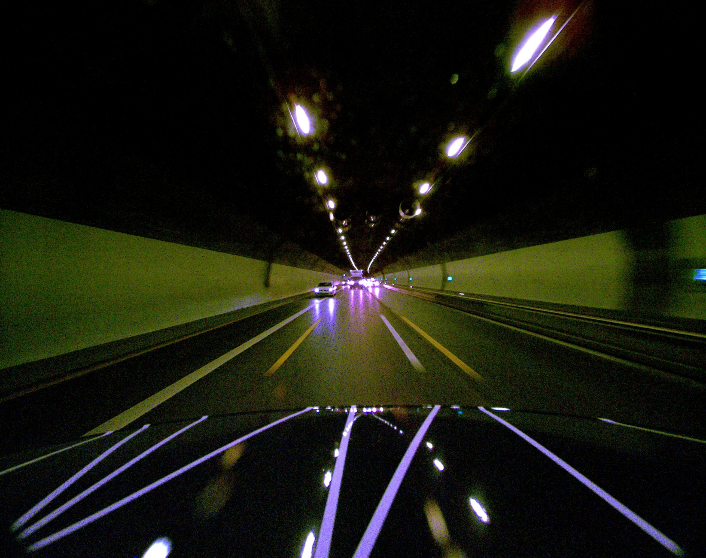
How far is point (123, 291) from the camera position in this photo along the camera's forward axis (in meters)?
7.23

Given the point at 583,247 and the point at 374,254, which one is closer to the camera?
the point at 583,247

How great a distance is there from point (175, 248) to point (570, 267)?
16.9m

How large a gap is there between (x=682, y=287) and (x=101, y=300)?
55.2 feet

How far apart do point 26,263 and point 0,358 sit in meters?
1.86

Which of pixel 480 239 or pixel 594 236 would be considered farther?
pixel 480 239

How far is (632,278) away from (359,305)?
11.3 m

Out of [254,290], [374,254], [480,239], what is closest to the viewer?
[254,290]

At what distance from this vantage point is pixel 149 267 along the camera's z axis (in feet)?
26.5

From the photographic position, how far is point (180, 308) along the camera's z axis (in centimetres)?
938

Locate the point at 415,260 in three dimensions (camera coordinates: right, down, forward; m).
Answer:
(10.06, -3.50, 40.72)

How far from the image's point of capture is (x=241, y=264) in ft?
46.7

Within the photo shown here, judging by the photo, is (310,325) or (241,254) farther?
(241,254)

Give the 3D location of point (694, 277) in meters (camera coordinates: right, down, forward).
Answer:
(10.11, -0.13, 7.36)

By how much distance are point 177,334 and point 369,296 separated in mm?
14509

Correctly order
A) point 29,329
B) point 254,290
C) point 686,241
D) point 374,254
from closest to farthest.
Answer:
point 29,329, point 686,241, point 254,290, point 374,254

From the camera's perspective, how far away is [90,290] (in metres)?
6.33

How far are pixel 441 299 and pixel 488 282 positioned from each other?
7.28m

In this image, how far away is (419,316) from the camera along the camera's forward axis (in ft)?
31.0

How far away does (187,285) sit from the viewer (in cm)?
991

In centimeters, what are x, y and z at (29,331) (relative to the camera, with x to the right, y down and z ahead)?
(-665, 103, 507)

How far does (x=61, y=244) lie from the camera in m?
5.59

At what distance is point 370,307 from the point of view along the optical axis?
518 inches
